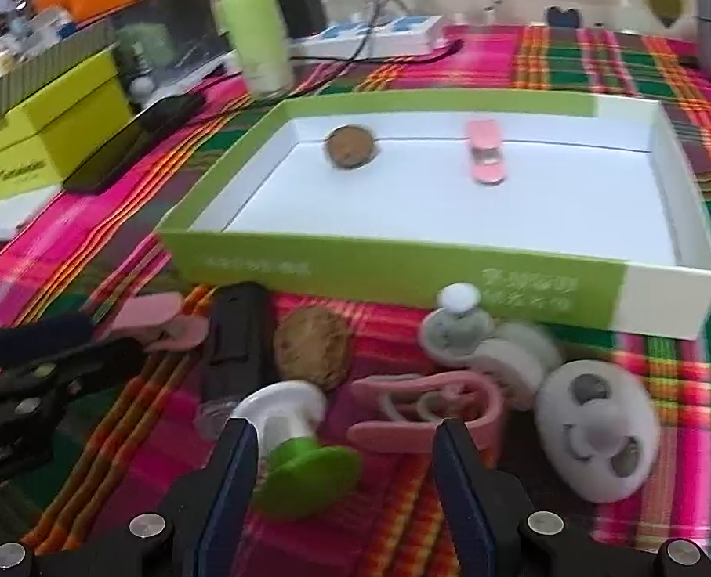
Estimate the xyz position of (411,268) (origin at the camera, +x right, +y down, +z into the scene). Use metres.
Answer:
(0.021, -0.008, 0.179)

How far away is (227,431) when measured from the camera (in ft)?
0.348

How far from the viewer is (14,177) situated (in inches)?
17.10

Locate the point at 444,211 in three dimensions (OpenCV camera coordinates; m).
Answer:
(0.045, -0.039, 0.239)

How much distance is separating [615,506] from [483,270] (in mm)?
93

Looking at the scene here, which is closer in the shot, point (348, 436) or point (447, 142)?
point (348, 436)

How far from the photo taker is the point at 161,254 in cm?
27.2

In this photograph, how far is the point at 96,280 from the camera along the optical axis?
0.269 meters

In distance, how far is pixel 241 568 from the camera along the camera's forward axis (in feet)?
0.429

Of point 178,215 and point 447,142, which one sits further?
point 447,142

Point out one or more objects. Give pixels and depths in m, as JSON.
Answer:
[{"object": "pink carabiner-style clip", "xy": [422, 405], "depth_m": 0.150}, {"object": "white-and-green stopper", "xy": [301, 452], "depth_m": 0.131}]

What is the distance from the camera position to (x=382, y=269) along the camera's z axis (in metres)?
0.185

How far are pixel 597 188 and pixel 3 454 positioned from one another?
0.911ft

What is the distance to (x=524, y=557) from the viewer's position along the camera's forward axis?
0.230 ft

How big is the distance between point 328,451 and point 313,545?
0.119ft

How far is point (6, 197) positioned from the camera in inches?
18.25

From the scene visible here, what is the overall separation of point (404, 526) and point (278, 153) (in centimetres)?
25.0
